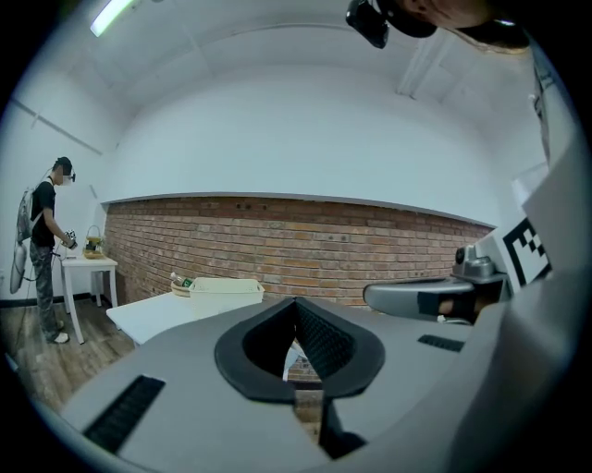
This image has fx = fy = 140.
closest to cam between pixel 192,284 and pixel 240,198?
Pixel 192,284 is closest.
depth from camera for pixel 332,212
Roughly 889 mm.
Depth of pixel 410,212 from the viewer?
Estimated at 861 mm.
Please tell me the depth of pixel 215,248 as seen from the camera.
It's 904 mm away.
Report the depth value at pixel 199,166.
Roughly 830 mm from the viewpoint.
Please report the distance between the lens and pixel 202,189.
808 mm or so.
